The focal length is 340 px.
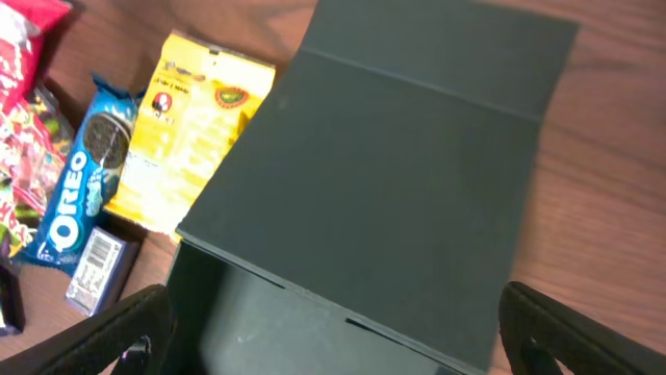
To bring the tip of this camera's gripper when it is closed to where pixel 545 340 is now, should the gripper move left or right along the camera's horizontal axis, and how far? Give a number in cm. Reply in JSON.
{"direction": "right", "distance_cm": 4.6}

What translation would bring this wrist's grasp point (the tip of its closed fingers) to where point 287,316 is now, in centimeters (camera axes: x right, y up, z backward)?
(-3.5, -7.4, -18.8)

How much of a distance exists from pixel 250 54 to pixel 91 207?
0.199 m

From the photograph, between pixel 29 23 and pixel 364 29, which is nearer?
pixel 364 29

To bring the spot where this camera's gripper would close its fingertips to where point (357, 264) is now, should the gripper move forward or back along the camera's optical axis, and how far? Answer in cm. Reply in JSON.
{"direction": "forward", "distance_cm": 10.6}

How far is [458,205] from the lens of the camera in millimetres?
218

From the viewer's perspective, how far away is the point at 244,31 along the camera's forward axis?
30.3 centimetres

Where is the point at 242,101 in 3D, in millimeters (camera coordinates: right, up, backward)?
(-70, 68, -273)

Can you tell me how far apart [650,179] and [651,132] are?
3.3cm

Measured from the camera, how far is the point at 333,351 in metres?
0.274

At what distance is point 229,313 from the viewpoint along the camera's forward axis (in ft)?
0.961

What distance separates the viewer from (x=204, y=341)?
293mm

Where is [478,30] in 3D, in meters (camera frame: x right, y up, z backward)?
(0.115, 0.120, -0.260)

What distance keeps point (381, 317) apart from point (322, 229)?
0.061 m

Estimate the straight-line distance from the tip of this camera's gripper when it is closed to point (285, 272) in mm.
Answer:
108

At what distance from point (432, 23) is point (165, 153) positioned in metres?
0.242

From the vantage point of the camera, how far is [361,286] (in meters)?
0.194

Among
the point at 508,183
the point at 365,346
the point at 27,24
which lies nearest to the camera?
the point at 508,183

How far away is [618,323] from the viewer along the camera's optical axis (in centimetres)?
23.3

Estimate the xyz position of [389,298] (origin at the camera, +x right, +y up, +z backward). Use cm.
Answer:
(3.4, -6.4, -19.1)

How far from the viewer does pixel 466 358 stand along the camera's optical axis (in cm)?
17.6

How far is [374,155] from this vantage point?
0.236 meters

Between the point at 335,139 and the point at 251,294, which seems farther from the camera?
the point at 251,294

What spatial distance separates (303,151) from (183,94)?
0.407 feet

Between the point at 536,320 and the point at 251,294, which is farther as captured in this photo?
the point at 251,294

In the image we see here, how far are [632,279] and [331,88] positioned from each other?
10.04 inches

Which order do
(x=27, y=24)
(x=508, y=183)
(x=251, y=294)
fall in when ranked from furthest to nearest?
(x=27, y=24)
(x=251, y=294)
(x=508, y=183)
